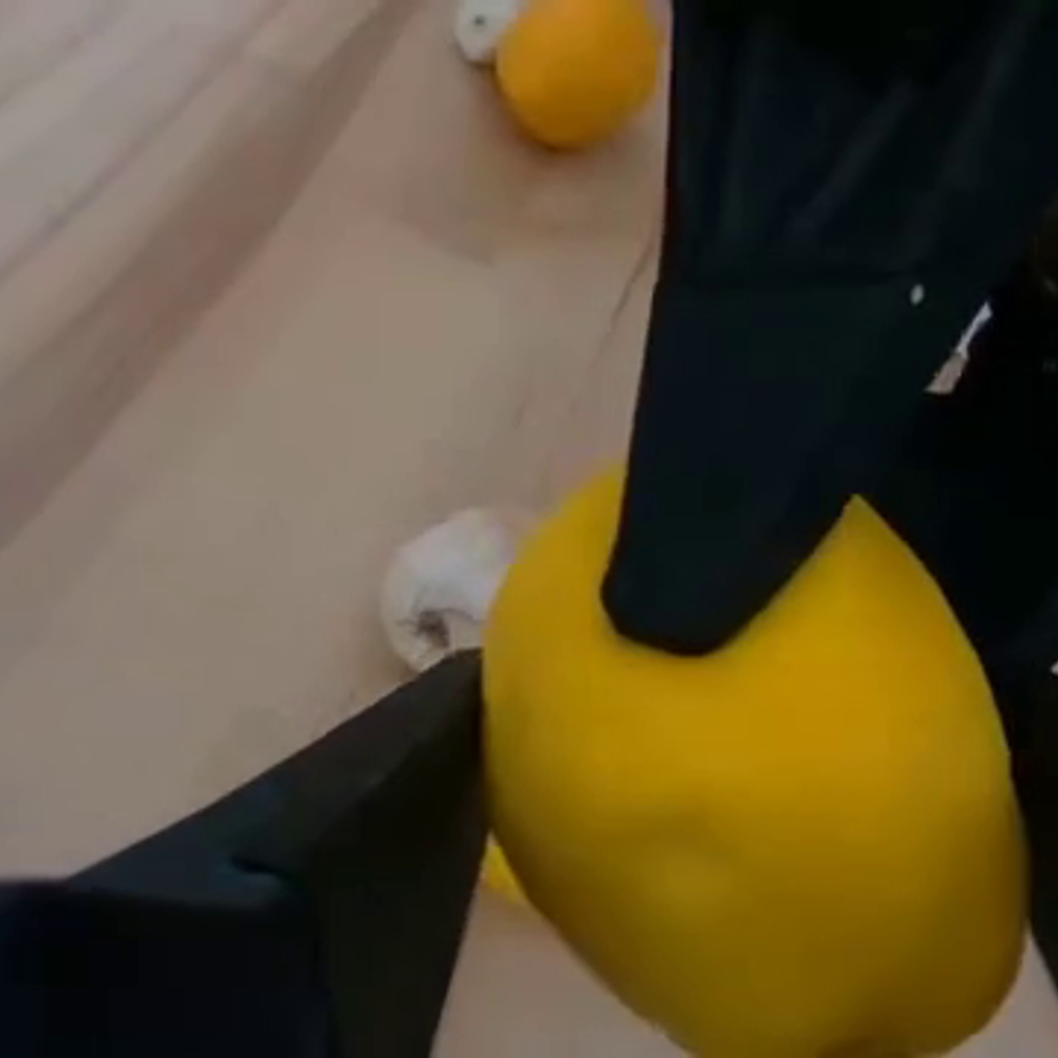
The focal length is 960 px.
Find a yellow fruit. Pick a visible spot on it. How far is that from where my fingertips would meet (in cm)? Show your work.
Where the fingertips would meet: pixel (750, 704), depth ≈ 11.0 cm
Yellow fruit: pixel (756, 818), depth ≈ 7.2 cm
Ahead = object depth − fingertip depth = 7.2 − 11.0 = -3.8 cm
Right of the fingertips ≈ -0.3 cm
Down from the fingertips ≈ 0.2 cm
Total distance = √(ahead² + right² + down²) = √((-3.8)² + (-0.3)² + 0.2²) = 3.8 cm
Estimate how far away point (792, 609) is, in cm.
7.7
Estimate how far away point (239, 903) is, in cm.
5.6
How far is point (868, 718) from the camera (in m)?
0.073
